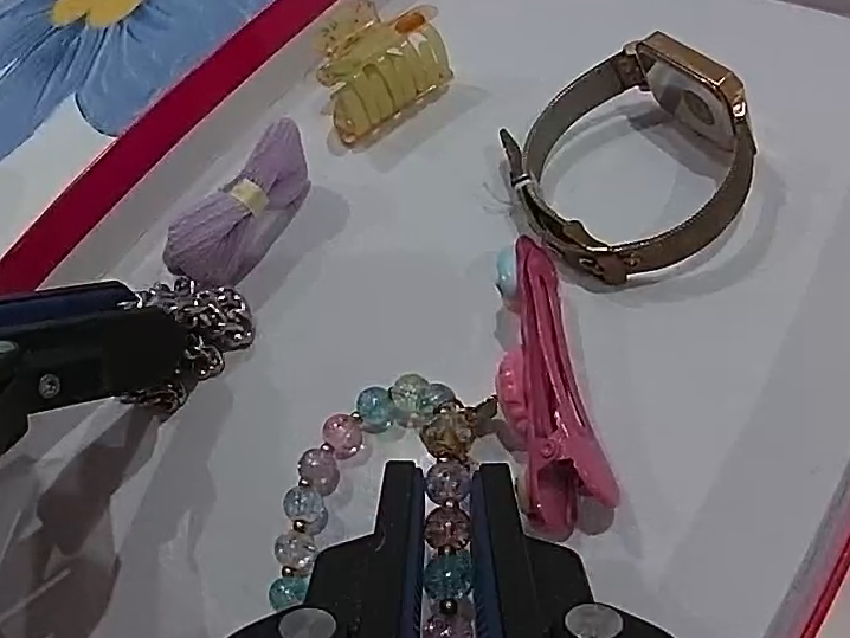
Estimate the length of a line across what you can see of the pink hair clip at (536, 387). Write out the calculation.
Physical span ≈ 1.5 cm
Endpoints: (499, 398), (575, 376)
Span in pixels = √((575 - 499)² + (398 - 376)²) = 79 px
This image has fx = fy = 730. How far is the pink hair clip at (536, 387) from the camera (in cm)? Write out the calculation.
Depth = focal length · physical span / span in pixels = 730 · 1.5 / 79 = 13.9 cm
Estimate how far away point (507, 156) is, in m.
0.181
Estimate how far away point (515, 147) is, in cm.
18.1
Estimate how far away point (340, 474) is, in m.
0.148
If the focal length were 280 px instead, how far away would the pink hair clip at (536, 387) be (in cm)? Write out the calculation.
Depth = focal length · physical span / span in pixels = 280 · 1.5 / 79 = 5.3 cm
